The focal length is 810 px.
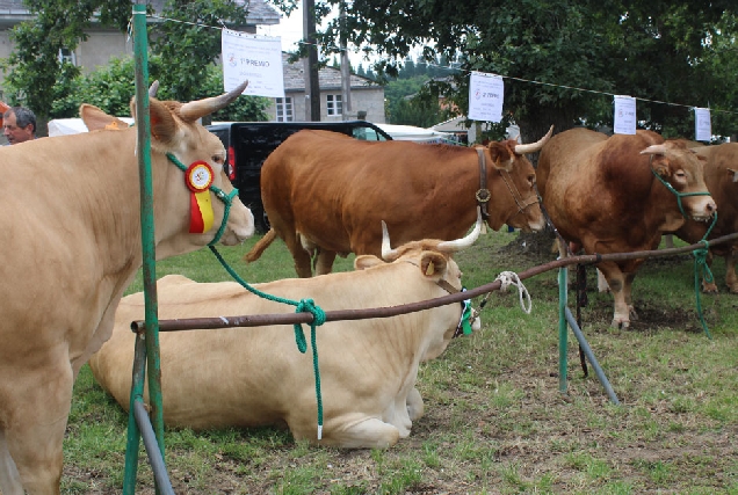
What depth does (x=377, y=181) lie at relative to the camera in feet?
22.4

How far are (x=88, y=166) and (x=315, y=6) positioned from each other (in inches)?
331

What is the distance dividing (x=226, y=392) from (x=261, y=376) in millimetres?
223

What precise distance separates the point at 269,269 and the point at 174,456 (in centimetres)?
626

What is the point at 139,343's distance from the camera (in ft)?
9.45

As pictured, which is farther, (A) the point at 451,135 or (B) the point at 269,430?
(A) the point at 451,135

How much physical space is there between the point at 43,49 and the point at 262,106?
1098 cm

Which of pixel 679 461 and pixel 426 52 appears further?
pixel 426 52

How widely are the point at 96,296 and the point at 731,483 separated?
3002 millimetres

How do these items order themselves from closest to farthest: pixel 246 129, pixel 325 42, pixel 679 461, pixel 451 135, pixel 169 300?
pixel 679 461 < pixel 169 300 < pixel 325 42 < pixel 246 129 < pixel 451 135

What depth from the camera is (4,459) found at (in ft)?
9.87

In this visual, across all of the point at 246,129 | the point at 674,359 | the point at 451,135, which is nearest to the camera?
the point at 674,359

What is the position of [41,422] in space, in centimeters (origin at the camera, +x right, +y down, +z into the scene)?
(-108, 58, 269)

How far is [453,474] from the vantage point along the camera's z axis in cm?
395

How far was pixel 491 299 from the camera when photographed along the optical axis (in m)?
8.54

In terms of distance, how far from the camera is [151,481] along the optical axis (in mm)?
3918

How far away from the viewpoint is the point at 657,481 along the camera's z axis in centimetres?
388

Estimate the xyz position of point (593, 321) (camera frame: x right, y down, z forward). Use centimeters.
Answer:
(210, 70, 762)

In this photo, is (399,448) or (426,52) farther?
(426,52)

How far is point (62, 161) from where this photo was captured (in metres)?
2.92

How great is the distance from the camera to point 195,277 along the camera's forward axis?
9.78 metres

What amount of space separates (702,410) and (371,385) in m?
2.11

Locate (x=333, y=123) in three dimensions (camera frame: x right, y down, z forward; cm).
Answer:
(-66, -232, 1520)
